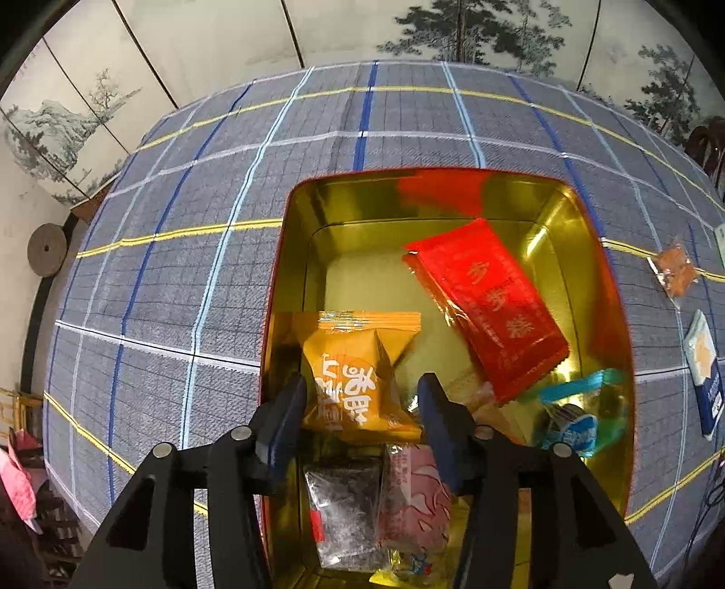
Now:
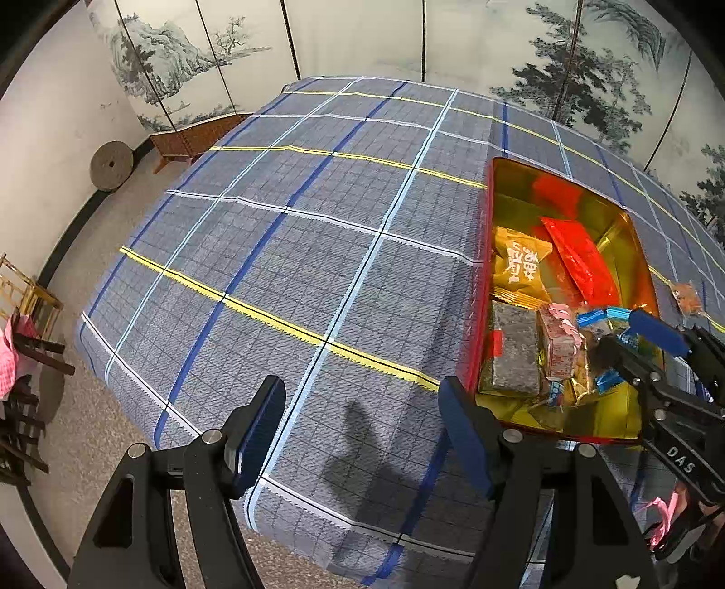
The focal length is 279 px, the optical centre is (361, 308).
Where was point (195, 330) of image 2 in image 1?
[106, 482]
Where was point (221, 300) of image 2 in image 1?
[108, 454]
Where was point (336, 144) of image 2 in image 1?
[159, 220]
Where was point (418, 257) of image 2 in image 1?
[232, 385]
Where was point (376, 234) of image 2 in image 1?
[190, 358]
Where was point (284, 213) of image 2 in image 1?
[122, 345]
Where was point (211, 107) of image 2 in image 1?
[111, 164]
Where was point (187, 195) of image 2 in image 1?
[66, 327]
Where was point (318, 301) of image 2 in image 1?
hidden
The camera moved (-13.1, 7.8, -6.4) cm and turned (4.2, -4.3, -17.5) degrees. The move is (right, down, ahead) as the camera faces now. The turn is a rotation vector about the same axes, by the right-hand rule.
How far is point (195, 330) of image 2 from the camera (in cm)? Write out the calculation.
Match in image 1: (106, 482)
Lens distortion: too large to triangulate
Depth ≈ 21.3 cm
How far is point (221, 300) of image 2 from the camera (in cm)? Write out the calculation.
Match in image 1: (108, 454)
Lens distortion: too large to triangulate
Depth ≈ 22.4 cm
